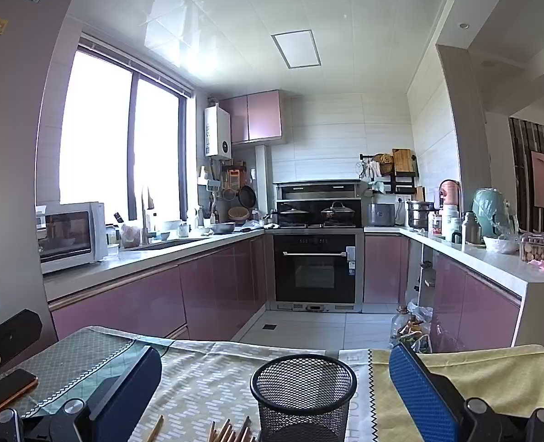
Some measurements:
Input: Need the farther of pixel (425, 195) and pixel (246, 441) from the camera.
Output: The more distant is pixel (425, 195).
Input: Tell me how far into the scene pixel (396, 118) sits, measured from the camera. (Unit: m)
Output: Roughly 2.73 metres.
Input: How far is pixel (181, 277) from me, looking through this camera? (Unit: m)
Output: It's about 1.31 metres away.
Input: Distance from camera: which is greater, pixel (330, 143) or pixel (343, 354)?
Output: Pixel (330, 143).
Input: camera to pixel (327, 135) distance pls
(Unit: m)
Output: The depth is 2.95 metres.
